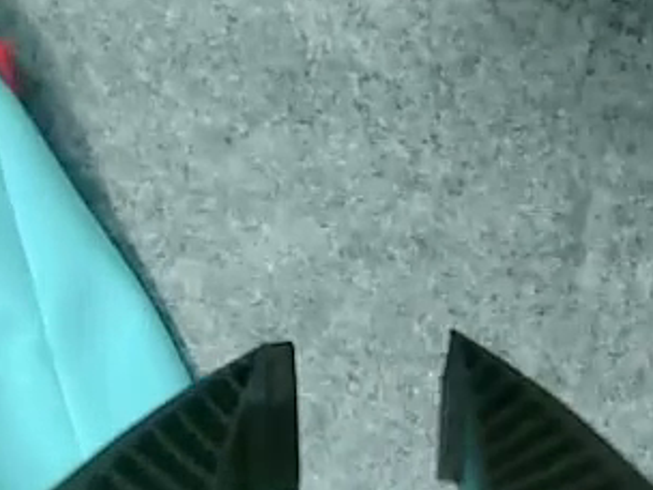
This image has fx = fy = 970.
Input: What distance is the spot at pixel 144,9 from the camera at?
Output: ~21.2 cm
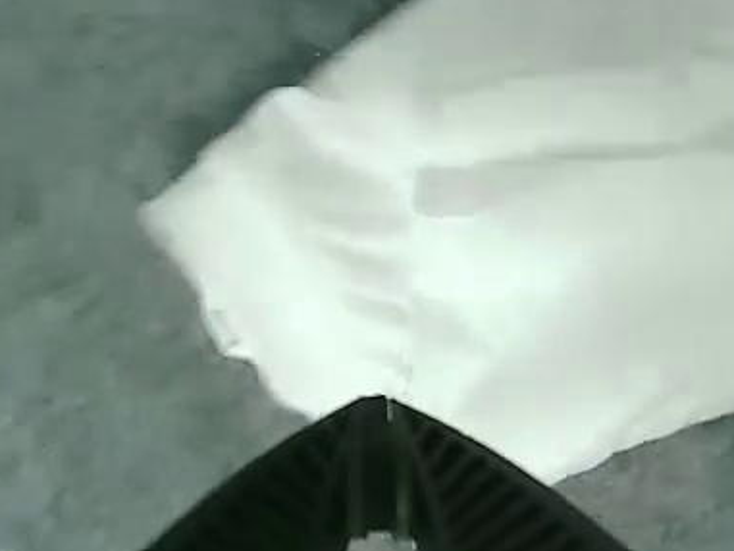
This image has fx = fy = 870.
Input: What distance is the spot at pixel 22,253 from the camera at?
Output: ~23.5 cm
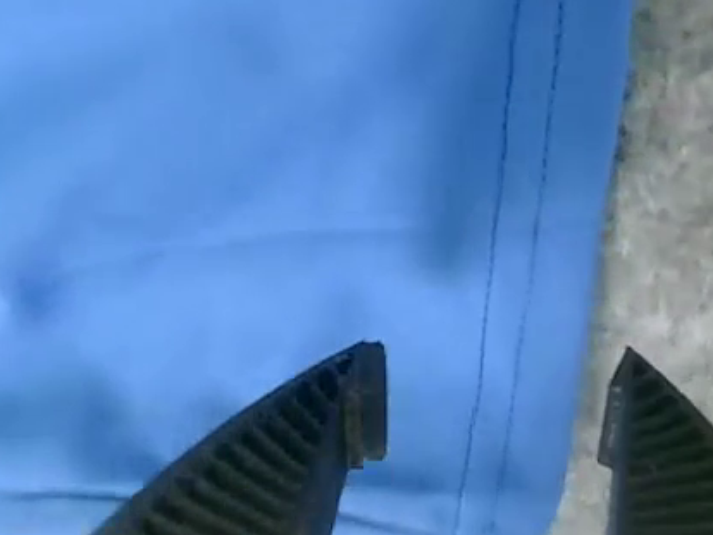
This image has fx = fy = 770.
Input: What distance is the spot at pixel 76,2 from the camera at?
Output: ~13.1 cm
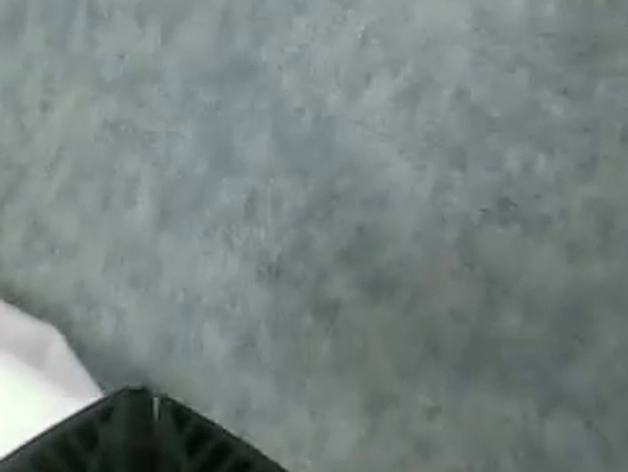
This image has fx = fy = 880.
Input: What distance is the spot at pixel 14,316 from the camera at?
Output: ~19.6 cm
